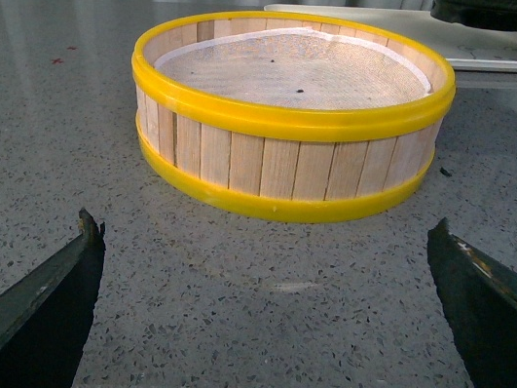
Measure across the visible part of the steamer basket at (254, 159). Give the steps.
Real span ≈ 17.7 cm
Opposite edges: (138, 102), (437, 132)
Span in pixels = √((437 − 138)² + (132 − 102)²) = 301 px
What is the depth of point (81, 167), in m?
0.252
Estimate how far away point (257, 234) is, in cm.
20.9
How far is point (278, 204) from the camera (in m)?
0.211
